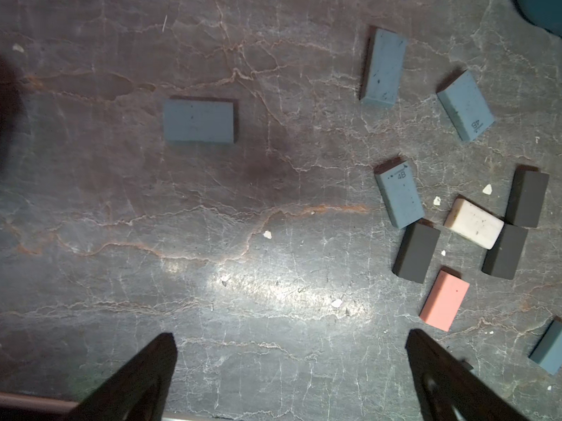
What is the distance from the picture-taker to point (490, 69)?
0.183 m

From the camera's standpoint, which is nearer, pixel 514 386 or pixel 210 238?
pixel 210 238

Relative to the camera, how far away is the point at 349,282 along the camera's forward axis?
195 mm

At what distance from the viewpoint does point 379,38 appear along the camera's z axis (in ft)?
0.532

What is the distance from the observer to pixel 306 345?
0.198 meters

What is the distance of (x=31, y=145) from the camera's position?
6.25 inches

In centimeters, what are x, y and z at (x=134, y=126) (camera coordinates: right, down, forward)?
(-9.8, -5.3, 16.3)

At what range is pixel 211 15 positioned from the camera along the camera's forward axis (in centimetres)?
15.9

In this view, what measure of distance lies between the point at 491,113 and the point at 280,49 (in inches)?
6.65

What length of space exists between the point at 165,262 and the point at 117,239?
1.38 inches

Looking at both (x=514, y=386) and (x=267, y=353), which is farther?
(x=514, y=386)

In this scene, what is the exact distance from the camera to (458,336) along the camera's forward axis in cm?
21.4

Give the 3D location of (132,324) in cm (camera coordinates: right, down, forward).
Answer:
(-10.9, 7.9, 18.1)

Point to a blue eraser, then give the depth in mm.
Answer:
(198, 121), 158 mm

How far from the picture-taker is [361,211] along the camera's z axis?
188 millimetres

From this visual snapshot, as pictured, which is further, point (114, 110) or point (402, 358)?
point (402, 358)

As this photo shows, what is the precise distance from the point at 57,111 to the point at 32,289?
0.377 ft

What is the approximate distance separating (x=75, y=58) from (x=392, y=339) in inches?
12.06
